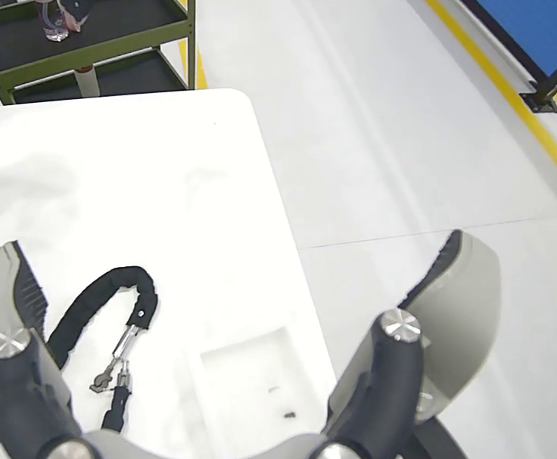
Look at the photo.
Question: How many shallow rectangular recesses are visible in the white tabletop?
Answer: Just one

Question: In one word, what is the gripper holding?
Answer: Nothing

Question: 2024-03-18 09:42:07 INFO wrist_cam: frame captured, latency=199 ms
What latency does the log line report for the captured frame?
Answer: 199 ms

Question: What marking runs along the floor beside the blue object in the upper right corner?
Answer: A straight yellow stripe runs along the floor there.

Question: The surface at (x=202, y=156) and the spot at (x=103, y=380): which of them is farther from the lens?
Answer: the surface at (x=202, y=156)

